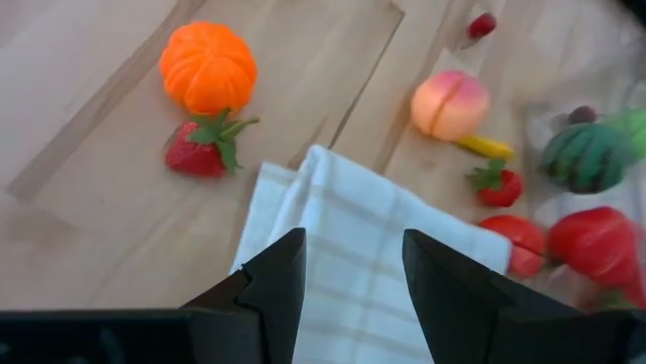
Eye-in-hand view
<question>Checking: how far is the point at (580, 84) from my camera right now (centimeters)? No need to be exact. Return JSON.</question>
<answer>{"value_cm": 37}</answer>
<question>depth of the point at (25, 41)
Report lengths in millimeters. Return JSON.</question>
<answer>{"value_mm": 170}</answer>
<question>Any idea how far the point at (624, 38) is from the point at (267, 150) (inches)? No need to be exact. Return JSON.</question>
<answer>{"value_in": 20}</answer>
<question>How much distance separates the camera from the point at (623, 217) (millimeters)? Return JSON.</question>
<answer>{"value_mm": 250}</answer>
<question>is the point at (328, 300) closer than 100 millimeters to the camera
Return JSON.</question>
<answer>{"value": false}</answer>
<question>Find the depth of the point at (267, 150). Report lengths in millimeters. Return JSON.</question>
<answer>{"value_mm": 211}</answer>
